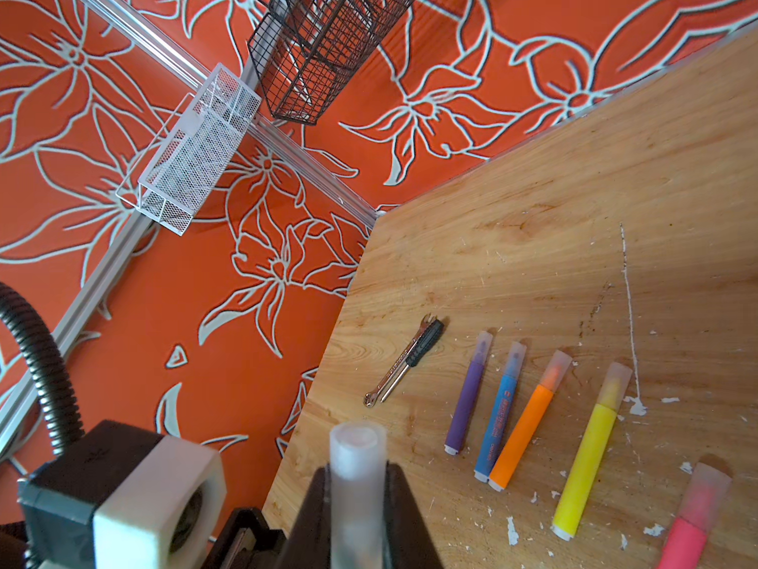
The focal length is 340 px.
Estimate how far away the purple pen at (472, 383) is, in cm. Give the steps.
True size ≈ 13.5 cm
Edge pixels: (451, 454), (488, 332)
Size in pixels = √((488 − 451)² + (454 − 332)²) = 127 px
Depth = focal length × true size ÷ size in pixels = 340 × 13.5 ÷ 127 = 36.1 cm
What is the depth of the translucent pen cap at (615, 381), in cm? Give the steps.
True size ≈ 3.5 cm
Edge pixels: (607, 406), (622, 365)
Size in pixels = √((622 − 607)² + (406 − 365)²) = 44 px
Depth = focal length × true size ÷ size in pixels = 340 × 3.5 ÷ 44 = 27.0 cm
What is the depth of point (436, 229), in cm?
61.1
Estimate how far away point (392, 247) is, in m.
0.716
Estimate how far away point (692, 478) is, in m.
0.215
